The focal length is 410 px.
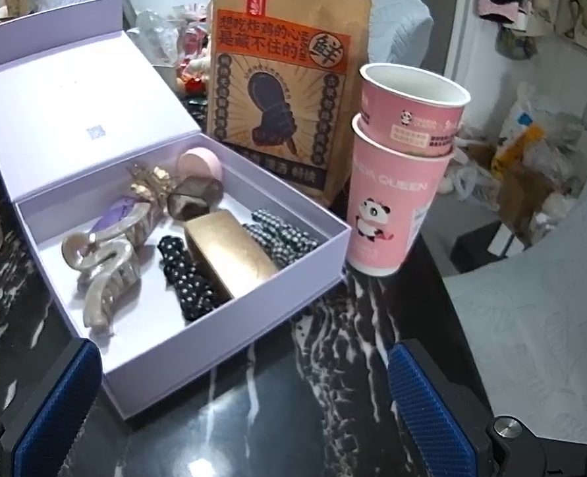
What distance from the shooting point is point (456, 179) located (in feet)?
6.104

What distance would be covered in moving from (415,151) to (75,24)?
1.461 feet

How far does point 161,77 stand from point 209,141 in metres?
0.118

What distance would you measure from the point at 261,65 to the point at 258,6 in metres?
0.060

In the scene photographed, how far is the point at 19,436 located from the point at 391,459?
0.790 ft

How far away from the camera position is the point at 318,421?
0.257 metres

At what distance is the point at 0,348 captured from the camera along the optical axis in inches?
10.16

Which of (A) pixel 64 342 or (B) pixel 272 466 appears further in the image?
(A) pixel 64 342

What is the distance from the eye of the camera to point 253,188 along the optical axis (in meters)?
0.400

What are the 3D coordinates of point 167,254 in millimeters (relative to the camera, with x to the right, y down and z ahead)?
(-105, 14, 327)

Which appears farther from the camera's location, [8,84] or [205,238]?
[8,84]

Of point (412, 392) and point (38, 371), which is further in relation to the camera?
point (38, 371)

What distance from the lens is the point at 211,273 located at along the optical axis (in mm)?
304

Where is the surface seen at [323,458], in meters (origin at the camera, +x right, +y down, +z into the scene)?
(0.023, 0.142, 0.237)

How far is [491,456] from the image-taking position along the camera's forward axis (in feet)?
0.228

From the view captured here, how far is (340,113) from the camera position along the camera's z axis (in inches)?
14.48

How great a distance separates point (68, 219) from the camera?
36.3 cm

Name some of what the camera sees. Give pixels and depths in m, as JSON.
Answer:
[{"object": "gold case", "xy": [231, 257], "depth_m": 0.311}, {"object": "dotted scrunchie", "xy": [188, 280], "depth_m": 0.311}, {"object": "open lavender box", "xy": [294, 300], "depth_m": 0.315}, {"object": "pink egg", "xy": [203, 165], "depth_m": 0.405}, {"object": "brown paper bag", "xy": [287, 76], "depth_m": 0.366}]
